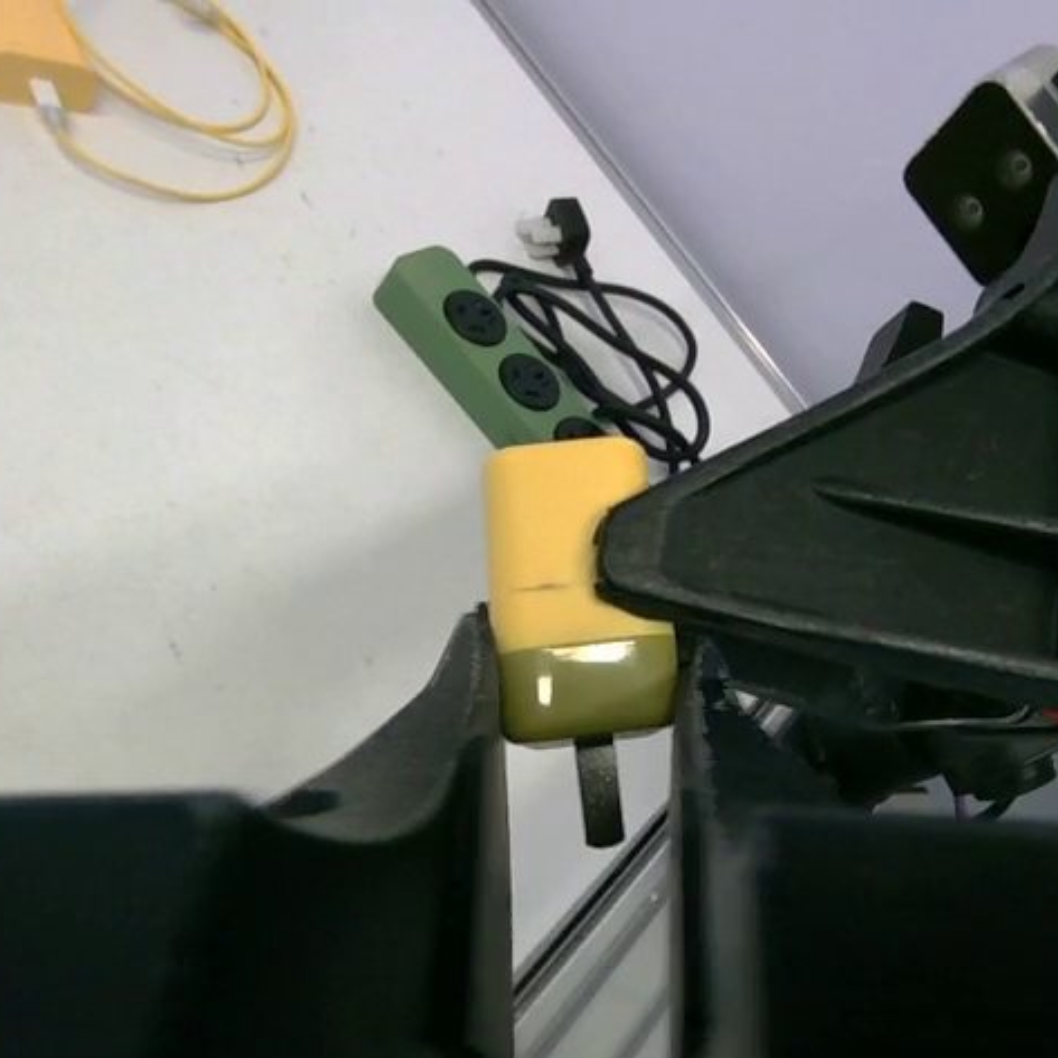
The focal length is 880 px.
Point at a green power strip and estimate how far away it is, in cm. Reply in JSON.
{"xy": [432, 300], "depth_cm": 45.6}
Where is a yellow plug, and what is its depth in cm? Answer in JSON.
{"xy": [19, 39], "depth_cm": 38.4}
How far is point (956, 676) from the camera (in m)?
0.126
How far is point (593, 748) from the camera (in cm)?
9.2
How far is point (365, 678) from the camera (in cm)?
36.8
